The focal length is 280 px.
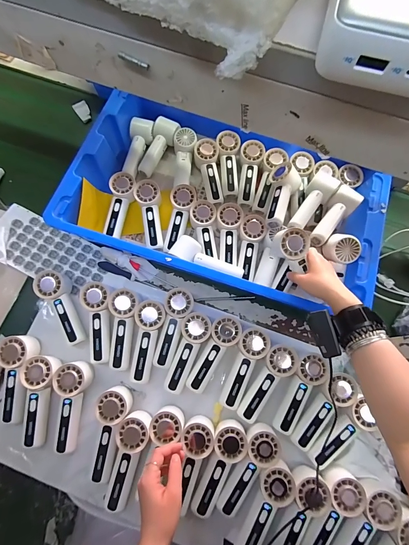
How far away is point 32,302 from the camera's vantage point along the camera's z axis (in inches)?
23.77

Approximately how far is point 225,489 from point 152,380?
229 millimetres

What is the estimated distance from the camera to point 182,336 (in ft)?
1.825

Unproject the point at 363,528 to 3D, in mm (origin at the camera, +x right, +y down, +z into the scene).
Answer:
(272, 437, 482)

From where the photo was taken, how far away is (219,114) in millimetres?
196

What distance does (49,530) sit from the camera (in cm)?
117.8

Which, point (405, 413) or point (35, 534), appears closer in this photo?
point (405, 413)

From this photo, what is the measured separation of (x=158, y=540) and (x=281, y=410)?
0.934 feet

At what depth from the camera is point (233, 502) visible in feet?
1.614

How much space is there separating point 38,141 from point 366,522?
1147mm

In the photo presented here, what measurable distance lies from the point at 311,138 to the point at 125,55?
0.131 m

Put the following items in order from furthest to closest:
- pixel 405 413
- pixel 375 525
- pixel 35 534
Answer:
pixel 35 534, pixel 375 525, pixel 405 413

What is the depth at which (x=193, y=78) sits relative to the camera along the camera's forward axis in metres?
0.180

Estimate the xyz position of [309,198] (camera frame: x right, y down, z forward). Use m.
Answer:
(0.226, -0.159, 0.607)

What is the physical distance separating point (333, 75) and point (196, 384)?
51.4 cm

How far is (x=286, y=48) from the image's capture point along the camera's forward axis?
0.146m

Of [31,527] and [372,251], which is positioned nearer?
[372,251]

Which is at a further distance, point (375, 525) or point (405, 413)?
point (375, 525)

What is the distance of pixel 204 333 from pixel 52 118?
0.804m

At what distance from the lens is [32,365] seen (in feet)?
1.732

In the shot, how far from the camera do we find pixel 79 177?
0.595m

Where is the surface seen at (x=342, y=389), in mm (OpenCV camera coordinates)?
(253, 216, 520)

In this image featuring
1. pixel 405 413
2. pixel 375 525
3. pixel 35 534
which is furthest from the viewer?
pixel 35 534
